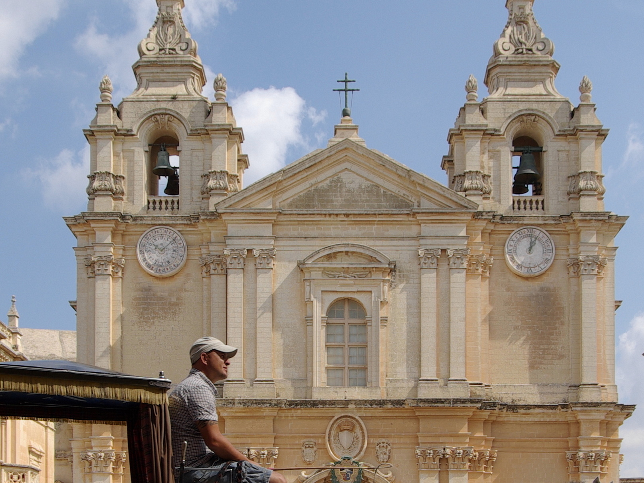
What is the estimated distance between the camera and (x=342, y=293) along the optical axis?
37.4 m

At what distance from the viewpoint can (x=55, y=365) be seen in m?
7.63

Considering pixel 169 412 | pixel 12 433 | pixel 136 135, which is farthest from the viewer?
pixel 136 135

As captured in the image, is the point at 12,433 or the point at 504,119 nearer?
the point at 12,433

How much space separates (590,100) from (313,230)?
9.14 metres

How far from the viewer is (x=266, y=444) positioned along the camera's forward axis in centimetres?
3623

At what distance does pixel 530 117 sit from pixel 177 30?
11.1 m

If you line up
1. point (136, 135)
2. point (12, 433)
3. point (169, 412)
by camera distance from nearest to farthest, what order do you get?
point (169, 412), point (12, 433), point (136, 135)

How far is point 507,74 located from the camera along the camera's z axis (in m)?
40.1

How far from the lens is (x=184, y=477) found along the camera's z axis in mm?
7801

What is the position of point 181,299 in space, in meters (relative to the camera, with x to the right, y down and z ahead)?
(-4.09, 1.67, 37.73)

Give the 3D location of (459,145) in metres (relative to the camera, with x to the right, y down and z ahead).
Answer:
(4.07, -2.83, 38.97)

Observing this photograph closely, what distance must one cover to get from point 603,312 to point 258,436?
416 inches

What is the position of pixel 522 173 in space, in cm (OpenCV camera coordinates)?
(604, -206, 3971)

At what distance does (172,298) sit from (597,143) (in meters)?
13.3

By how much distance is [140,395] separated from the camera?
24.8 feet

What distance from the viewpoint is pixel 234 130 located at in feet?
127

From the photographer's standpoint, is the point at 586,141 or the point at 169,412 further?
the point at 586,141

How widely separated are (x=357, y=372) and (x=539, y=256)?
6317mm

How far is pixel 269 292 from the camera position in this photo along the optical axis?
37.3 m

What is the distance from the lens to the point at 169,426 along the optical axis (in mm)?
7664

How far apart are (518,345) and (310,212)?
718cm
